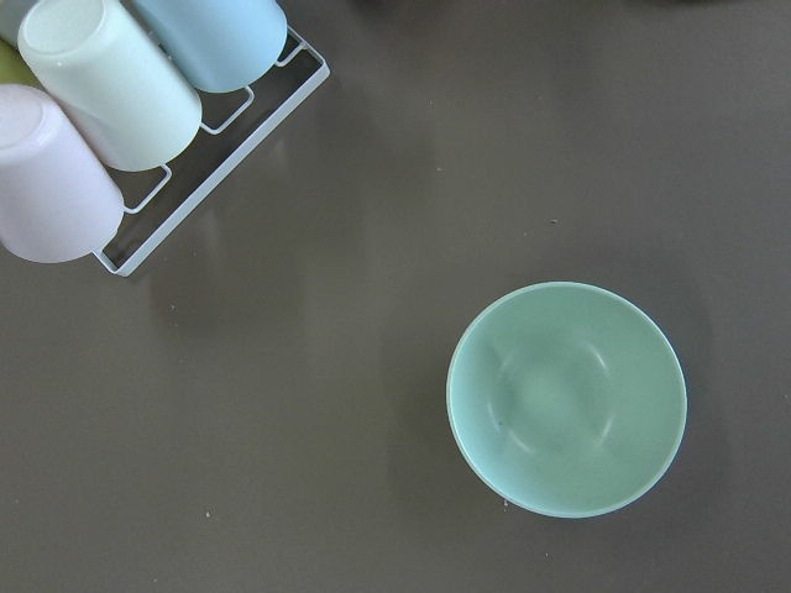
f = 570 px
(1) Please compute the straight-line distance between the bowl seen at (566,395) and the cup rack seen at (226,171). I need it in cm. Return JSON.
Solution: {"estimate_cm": 29.7}
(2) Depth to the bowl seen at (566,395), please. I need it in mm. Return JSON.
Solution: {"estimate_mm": 381}
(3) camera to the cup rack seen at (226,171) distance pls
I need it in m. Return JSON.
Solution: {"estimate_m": 0.438}
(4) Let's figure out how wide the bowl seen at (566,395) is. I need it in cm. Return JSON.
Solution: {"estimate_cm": 13.6}
